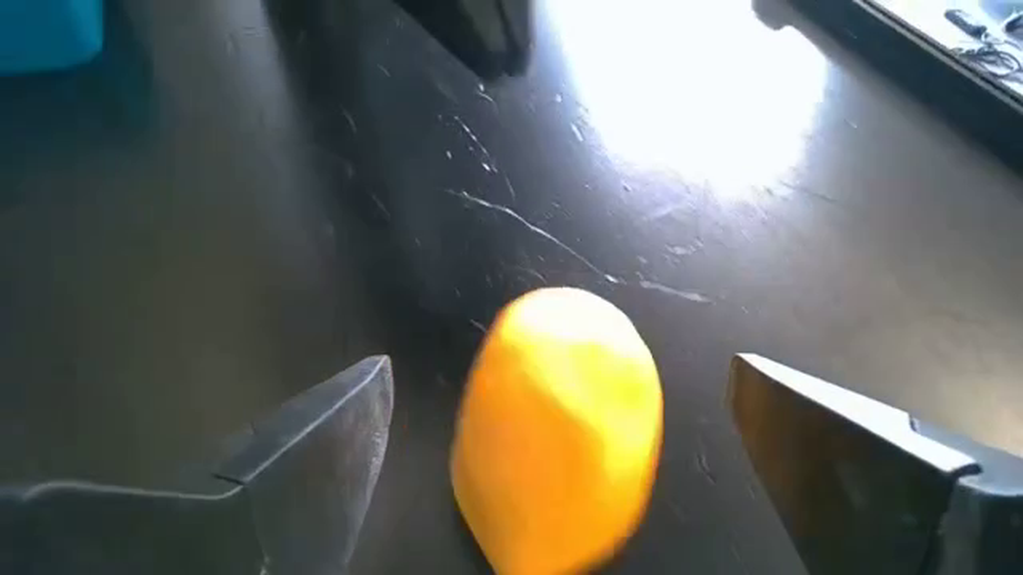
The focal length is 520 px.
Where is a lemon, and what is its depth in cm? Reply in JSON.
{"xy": [555, 449], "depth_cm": 11.6}
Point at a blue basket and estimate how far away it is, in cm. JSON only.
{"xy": [51, 29], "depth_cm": 23.6}
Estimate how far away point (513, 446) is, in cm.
11.8
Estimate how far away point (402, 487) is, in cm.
15.5
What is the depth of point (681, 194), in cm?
25.0
